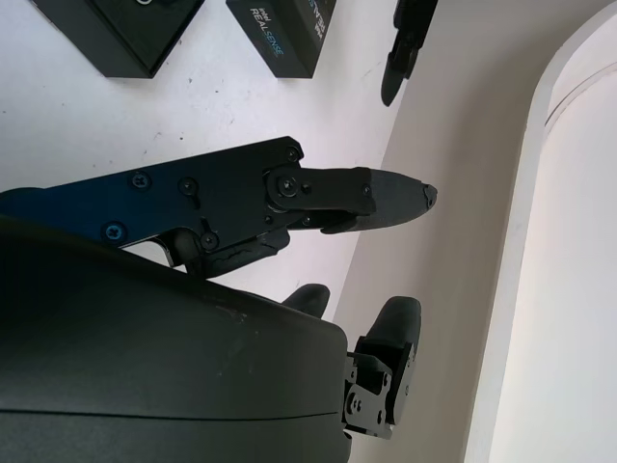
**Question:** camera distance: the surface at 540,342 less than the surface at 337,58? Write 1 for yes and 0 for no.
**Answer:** 0

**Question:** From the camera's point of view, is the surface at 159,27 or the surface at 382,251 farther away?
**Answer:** surface at 382,251

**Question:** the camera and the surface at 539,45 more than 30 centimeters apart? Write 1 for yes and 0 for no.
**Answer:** 1

